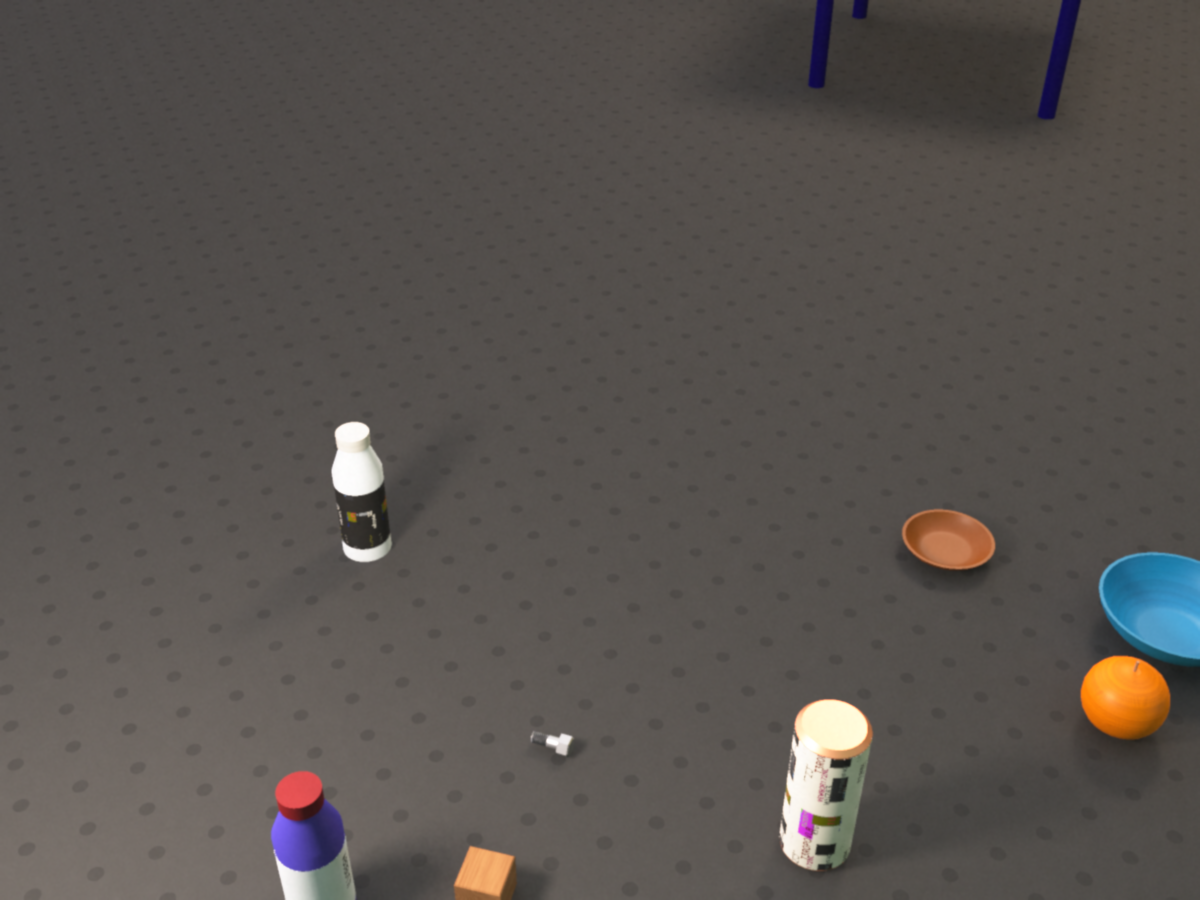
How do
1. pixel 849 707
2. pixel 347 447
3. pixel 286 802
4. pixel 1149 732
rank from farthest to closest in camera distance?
1. pixel 347 447
2. pixel 1149 732
3. pixel 849 707
4. pixel 286 802

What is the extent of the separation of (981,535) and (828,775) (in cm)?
43.8

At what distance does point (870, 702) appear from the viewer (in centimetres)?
109.4

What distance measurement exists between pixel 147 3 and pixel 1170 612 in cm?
221.1

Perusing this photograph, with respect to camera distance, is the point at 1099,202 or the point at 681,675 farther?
the point at 1099,202

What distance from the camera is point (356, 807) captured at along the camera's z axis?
39.55 inches

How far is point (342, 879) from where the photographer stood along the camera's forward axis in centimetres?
89.0

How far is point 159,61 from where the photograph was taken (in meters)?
2.289

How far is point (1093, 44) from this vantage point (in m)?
2.381

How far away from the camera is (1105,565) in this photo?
1.234 m

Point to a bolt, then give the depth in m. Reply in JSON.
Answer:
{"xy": [555, 742], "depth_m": 1.042}

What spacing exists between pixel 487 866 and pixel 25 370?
90.4 centimetres

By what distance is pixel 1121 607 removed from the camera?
3.853ft

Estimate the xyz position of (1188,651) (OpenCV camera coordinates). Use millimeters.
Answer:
(517, 177, 1137)

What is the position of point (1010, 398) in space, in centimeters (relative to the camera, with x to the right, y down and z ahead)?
(46.2, -5.8, 145.8)

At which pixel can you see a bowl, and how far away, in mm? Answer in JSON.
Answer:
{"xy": [948, 539], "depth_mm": 1257}

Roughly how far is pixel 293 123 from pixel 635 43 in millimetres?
670

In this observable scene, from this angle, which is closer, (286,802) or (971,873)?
(286,802)

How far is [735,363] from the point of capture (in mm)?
1513
